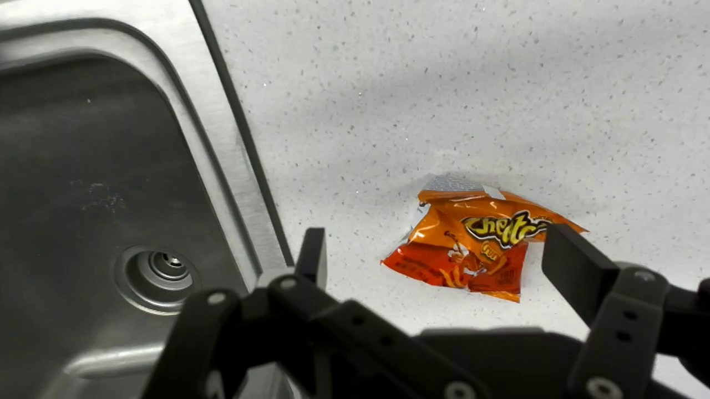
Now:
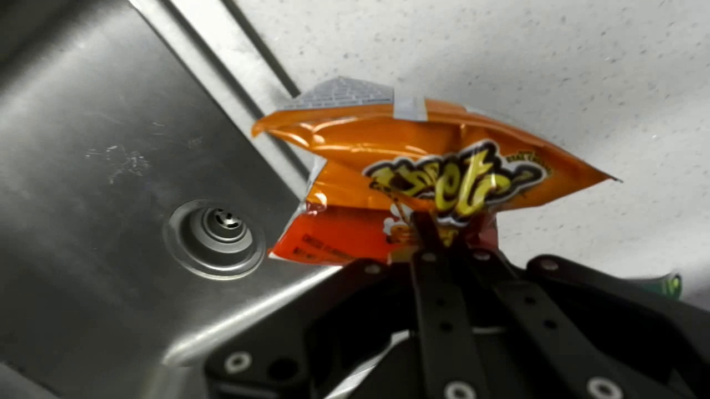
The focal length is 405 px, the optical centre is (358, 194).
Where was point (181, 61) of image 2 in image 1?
[207, 196]
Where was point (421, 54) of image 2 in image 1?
[380, 250]
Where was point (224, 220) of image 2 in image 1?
[170, 259]
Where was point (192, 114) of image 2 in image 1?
[183, 184]
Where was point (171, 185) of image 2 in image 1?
[138, 228]
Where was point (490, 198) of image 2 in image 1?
moved
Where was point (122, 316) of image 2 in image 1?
[38, 318]
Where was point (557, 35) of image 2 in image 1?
hidden
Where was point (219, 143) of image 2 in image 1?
[196, 212]
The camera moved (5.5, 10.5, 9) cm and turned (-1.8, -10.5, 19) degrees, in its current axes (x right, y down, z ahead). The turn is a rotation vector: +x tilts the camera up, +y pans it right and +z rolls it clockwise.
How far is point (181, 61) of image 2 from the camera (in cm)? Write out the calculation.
In image 1: (207, 196)
Lens distortion: small
Corrected for the turn = (207, 196) rotated by (1.8, 10.5, -19) degrees = (292, 218)
Disparity in y = 218 - 61 = 157 px
Pixels from centre = 218 - 194 = 24 px
Depth = (focal length · move down - pixels from centre · move ahead) / disparity = (405 · 10.5 - 24 · 9) / 157 = (4252.5 - 216) / 157 = 4036.5 / 157 = 25.7 cm
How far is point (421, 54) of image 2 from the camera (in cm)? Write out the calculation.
In image 1: (380, 250)
Lens distortion: small
Corrected for the turn = (380, 250) rotated by (1.8, 10.5, -19) degrees = (470, 216)
Disparity in y = 216 - 54 = 162 px
Pixels from centre = 216 - 194 = 22 px
Depth = (focal length · move down - pixels from centre · move ahead) / disparity = (405 · 10.5 - 22 · 9) / 162 = (4252.5 - 198) / 162 = 4054.5 / 162 = 25.0 cm
